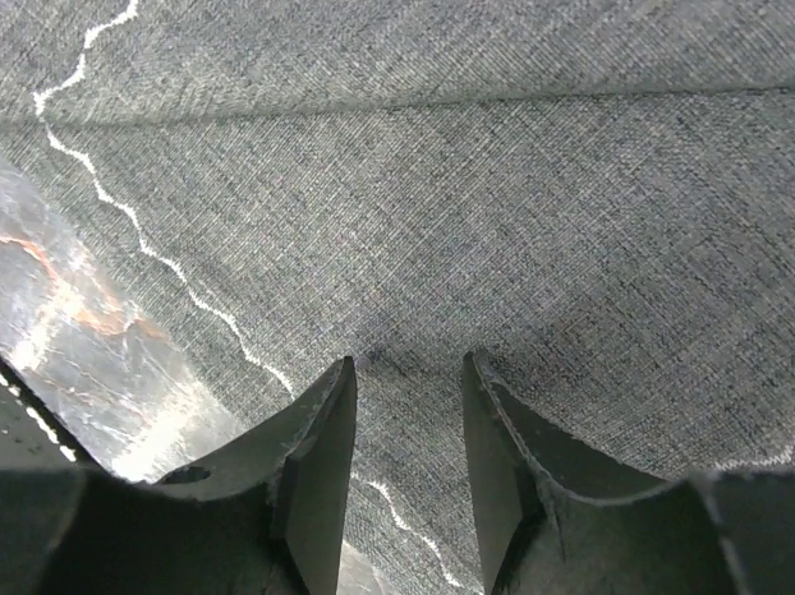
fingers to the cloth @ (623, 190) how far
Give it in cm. 7.0 centimeters
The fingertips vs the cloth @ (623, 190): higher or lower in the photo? lower
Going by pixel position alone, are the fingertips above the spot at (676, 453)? yes
